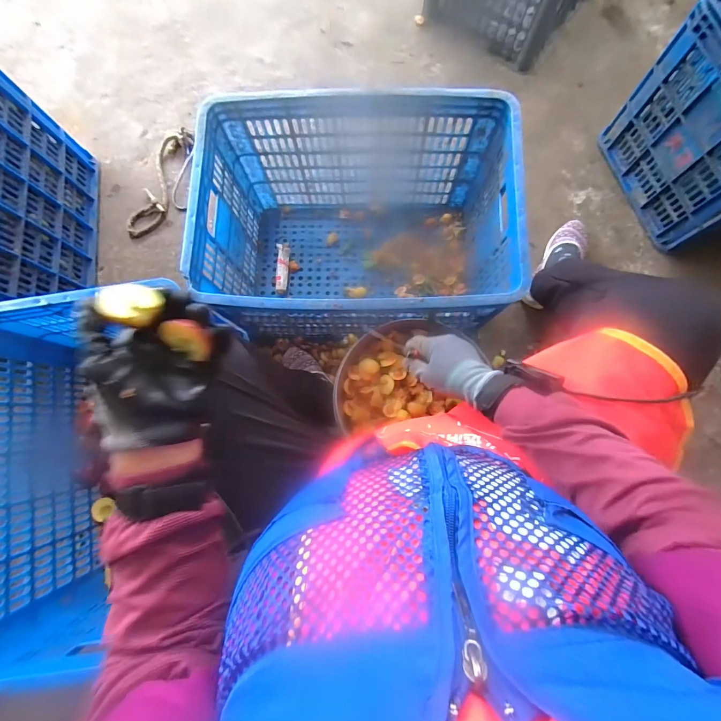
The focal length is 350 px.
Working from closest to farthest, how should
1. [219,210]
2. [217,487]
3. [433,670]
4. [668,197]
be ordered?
1. [433,670]
2. [217,487]
3. [219,210]
4. [668,197]

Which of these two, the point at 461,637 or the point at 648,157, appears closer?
the point at 461,637

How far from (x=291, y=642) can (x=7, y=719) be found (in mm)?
1066

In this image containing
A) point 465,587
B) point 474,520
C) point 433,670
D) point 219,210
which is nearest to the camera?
point 433,670

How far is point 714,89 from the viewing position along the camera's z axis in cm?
62.1

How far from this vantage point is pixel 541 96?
81.0 centimetres

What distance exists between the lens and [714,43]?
59.5 cm

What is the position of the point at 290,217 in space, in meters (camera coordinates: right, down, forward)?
(-0.173, -0.351, 0.869)

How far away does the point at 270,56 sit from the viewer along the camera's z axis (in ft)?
3.191

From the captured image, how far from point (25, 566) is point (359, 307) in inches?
27.56

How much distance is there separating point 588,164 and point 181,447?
1.023 metres

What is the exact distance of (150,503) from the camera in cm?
27.0

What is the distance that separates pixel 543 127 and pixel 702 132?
0.948 feet

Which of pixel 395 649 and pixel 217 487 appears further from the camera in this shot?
pixel 217 487

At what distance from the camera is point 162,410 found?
288 millimetres

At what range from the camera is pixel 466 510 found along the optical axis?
217mm

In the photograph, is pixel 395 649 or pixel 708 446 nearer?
pixel 395 649

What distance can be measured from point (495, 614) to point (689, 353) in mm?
428

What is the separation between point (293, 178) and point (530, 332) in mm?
646

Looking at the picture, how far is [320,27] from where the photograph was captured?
923mm

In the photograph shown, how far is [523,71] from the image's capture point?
0.929 metres

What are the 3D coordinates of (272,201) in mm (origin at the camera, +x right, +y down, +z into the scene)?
(-209, -377, 841)

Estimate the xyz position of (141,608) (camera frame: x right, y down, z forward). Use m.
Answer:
(-0.164, 0.187, 0.266)
